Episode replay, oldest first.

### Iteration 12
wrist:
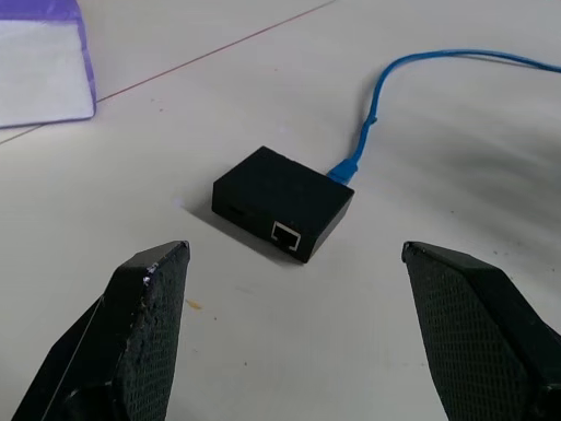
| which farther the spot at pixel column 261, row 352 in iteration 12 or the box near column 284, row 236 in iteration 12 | The box near column 284, row 236 in iteration 12 |

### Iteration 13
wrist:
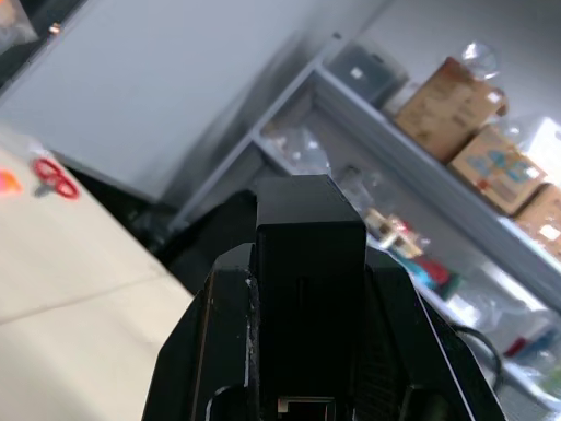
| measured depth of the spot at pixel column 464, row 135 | 1.571m |
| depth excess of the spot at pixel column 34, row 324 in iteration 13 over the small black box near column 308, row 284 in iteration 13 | 0.274m |
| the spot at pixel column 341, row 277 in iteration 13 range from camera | 0.080m |
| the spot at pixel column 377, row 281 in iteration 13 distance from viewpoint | 0.078m |
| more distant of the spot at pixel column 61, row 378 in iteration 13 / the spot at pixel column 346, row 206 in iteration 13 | The spot at pixel column 61, row 378 in iteration 13 |
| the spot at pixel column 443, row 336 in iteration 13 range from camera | 0.071m |
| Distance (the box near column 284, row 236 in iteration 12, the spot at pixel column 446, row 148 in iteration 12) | 0.146m |
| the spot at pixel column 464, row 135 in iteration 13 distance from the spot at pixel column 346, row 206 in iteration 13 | 1.635m |
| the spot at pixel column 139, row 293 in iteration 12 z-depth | 0.070m |
